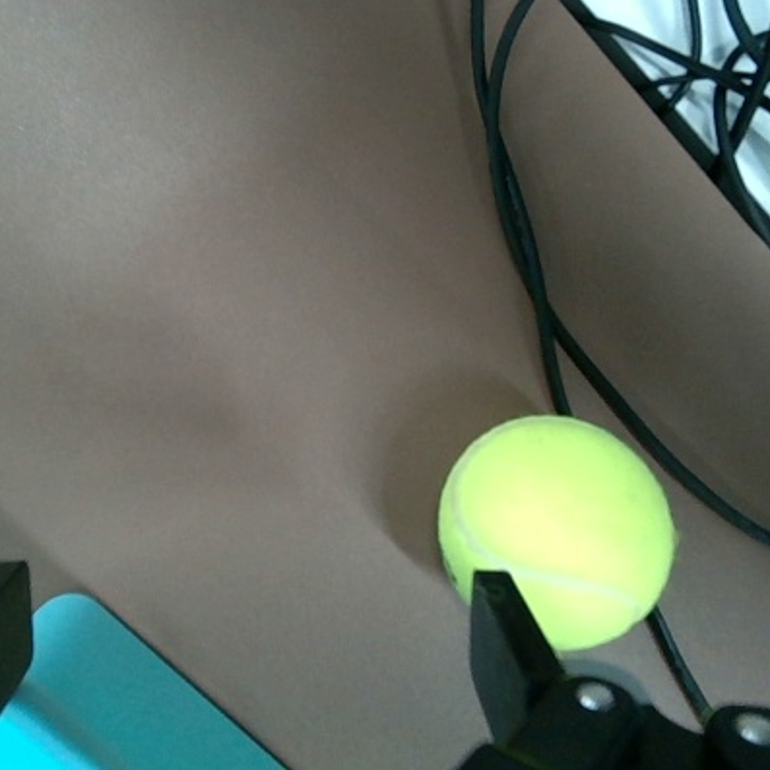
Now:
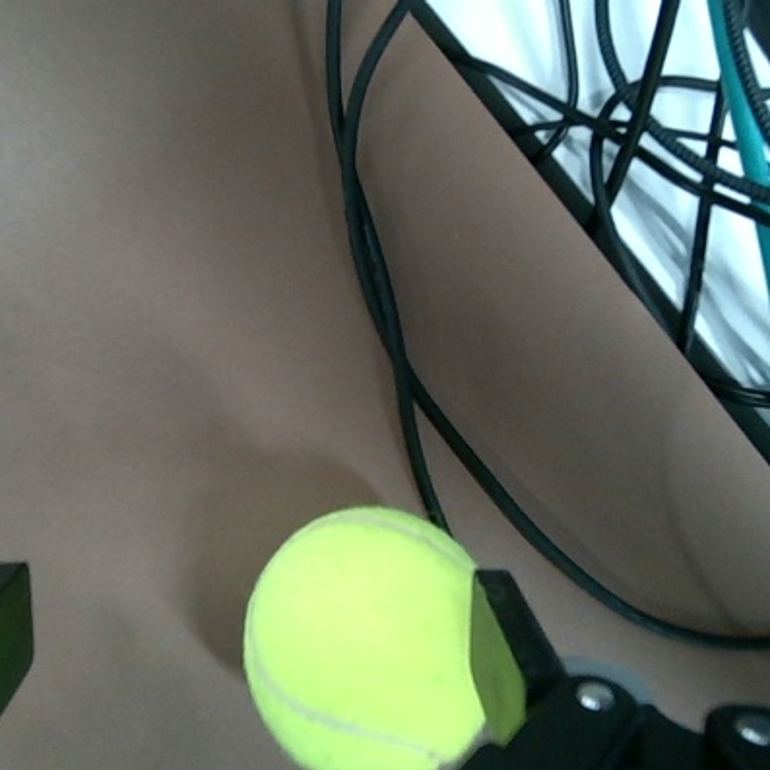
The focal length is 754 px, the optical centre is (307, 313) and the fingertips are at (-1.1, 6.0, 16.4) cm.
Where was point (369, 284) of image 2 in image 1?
[512, 230]
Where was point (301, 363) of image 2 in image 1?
[451, 302]
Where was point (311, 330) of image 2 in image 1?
[459, 273]
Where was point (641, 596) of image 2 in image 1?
[767, 518]
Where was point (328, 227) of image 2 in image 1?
[472, 179]
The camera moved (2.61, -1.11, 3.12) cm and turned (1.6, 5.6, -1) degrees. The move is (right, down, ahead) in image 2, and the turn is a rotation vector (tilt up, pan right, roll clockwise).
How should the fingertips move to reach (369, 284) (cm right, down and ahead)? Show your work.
Match in image 1: (512, 230)
Lens distortion: small
Without the rotation = (512, 230) rotated by (-1.6, -5.6, 1) degrees = (435, 256)
Disparity in x = 435 − 369 = 66 px
Pixels from centre = 435 − 307 = 128 px
Depth = (focal length × move right − pixels from centre × move ahead) ÷ disparity = (754 × 2.61 − 128 × 3.12) ÷ 66 = (1967.94 − 399.36) ÷ 66 = 1568.58 ÷ 66 = 23.8 cm
Right of the camera = (x − centre x) × depth ÷ focal length = (369 − 307) × 23.8 ÷ 754 = 2.0 cm
Down from the camera = (y − centre y) × depth ÷ focal length = (284 − 313) × 23.8 ÷ 754 = -0.9 cm
Offset = (right, down, depth) − fingertips = (2.0, -0.9, 23.8) − (-1.1, 6.0, 16.4) = (3.1, -6.9, 7.4) cm
Would closing now pinch that exact spot? no
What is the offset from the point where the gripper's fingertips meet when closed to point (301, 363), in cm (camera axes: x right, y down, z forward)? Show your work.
Match in image 1: (451, 302)
Lens distortion: small
Without the rotation = (451, 302) rotated by (-1.6, -5.6, 1) degrees = (376, 325)
Disparity in x = 376 − 301 = 75 px
Pixels from centre = 376 − 307 = 69 px
Depth = (focal length × move right − pixels from centre × move ahead) ÷ disparity = (754 × 2.61 − 69 × 3.12) ÷ 75 = (1967.94 − 215.28) ÷ 75 = 1752.66 ÷ 75 = 23.4 cm
Right of the camera = (x − centre x) × depth ÷ focal length = (301 − 307) × 23.4 ÷ 754 = -0.2 cm
Down from the camera = (y − centre y) × depth ÷ focal length = (363 − 313) × 23.4 ÷ 754 = 1.6 cm
Offset = (right, down, depth) − fingertips = (-0.2, 1.6, 23.4) − (-1.1, 6.0, 16.4) = (0.9, -4.4, 7.0) cm
Would closing now pinch that exact spot? no
